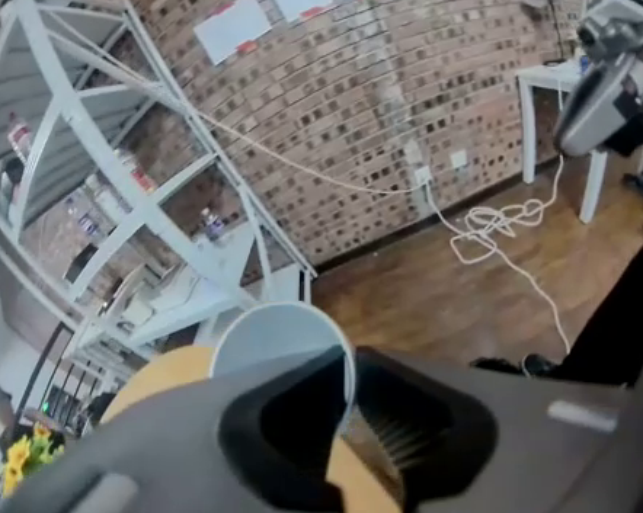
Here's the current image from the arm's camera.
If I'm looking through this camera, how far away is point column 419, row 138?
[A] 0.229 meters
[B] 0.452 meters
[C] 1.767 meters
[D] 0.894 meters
D
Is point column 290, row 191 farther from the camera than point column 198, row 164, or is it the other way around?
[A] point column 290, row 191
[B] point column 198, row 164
A
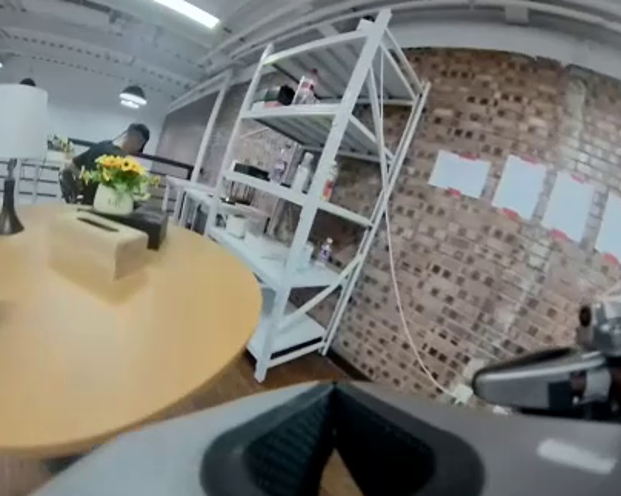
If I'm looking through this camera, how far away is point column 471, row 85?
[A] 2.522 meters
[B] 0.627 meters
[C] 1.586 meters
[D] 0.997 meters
D
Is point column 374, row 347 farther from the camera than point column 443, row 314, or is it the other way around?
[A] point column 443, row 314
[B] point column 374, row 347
B
